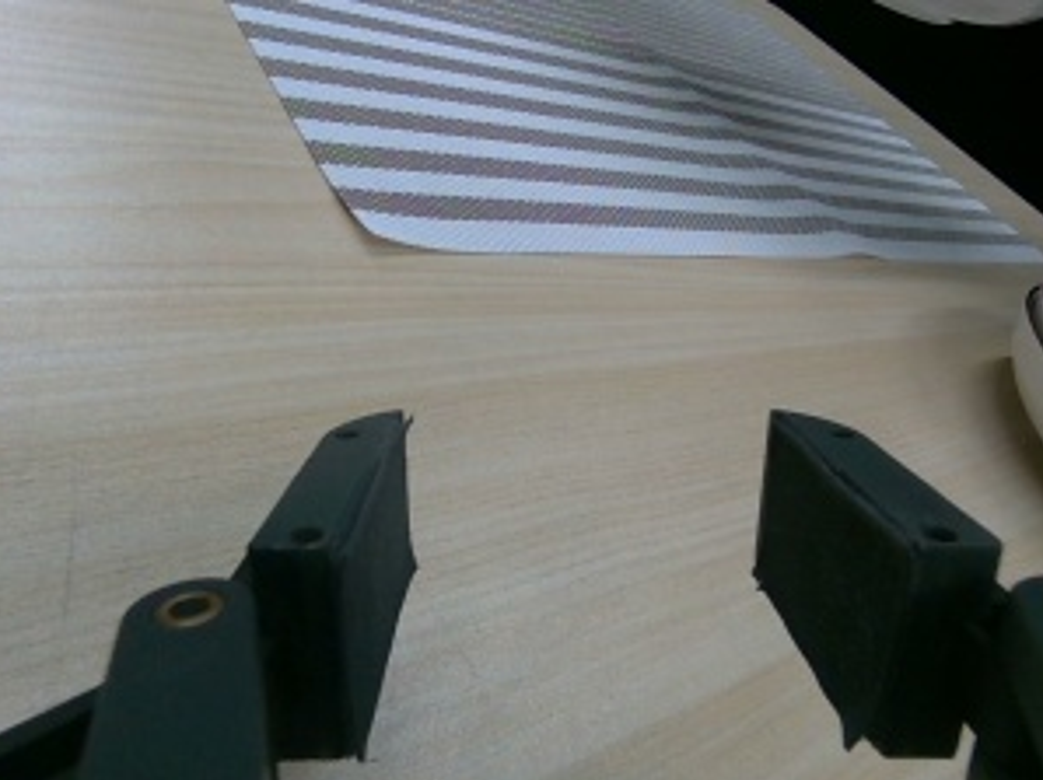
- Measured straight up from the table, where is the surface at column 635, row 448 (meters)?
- Around 0.000 meters.
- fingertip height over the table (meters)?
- Around 0.039 meters.
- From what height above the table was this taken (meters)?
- Around 0.116 meters.
